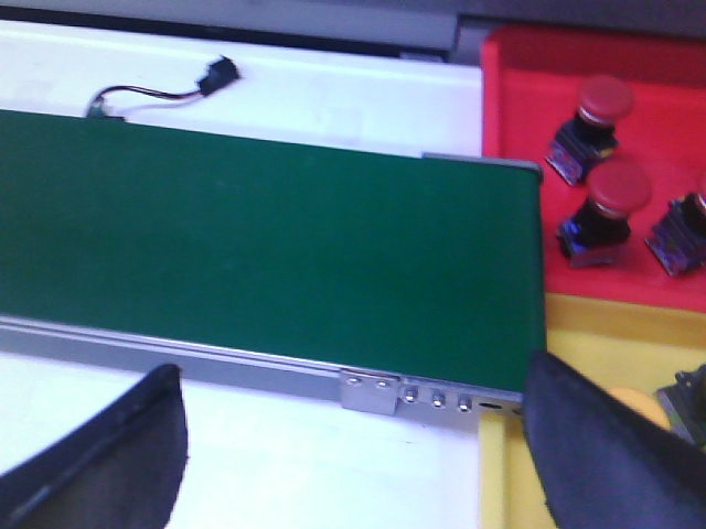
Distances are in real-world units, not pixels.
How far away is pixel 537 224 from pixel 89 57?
43.4cm

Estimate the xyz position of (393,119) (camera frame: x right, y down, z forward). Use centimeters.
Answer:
(3.8, -11.5, 47.3)

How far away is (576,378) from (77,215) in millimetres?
320

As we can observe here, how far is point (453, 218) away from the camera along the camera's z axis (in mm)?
337

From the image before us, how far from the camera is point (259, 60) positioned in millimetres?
512

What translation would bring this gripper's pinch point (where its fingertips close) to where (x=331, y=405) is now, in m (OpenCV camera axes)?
(-0.014, 0.067, 0.233)

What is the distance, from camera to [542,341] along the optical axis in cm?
29.7

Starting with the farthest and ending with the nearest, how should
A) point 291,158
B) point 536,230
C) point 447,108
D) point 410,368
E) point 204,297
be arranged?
point 447,108
point 291,158
point 536,230
point 204,297
point 410,368

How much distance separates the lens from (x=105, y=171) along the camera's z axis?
1.164 ft

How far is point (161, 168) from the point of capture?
356 mm

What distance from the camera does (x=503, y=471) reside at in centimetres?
30.2

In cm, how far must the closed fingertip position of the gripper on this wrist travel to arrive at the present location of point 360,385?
18.7

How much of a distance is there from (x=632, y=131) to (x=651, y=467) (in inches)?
18.09

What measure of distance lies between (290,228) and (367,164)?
0.227 ft

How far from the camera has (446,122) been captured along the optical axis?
0.471 m

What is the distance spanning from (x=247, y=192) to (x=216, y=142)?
47 mm

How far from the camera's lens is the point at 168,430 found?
0.102 metres

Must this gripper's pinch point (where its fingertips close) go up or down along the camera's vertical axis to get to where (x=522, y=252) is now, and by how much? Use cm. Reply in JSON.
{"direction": "up", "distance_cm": 3.1}

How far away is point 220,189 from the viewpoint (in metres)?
0.348

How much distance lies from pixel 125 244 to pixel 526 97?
0.357 metres

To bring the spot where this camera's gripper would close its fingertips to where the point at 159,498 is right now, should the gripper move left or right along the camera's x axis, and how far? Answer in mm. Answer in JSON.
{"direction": "left", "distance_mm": 37}

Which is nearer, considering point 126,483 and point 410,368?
point 126,483

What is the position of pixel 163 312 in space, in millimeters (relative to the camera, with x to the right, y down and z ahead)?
(-104, 34, 305)

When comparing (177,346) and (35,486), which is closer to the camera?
(35,486)

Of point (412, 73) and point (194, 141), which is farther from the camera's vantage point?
point (412, 73)

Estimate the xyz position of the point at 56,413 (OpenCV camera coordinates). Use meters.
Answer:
(-0.186, 0.103, 0.348)

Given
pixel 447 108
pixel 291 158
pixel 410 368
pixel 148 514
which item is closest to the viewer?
pixel 148 514
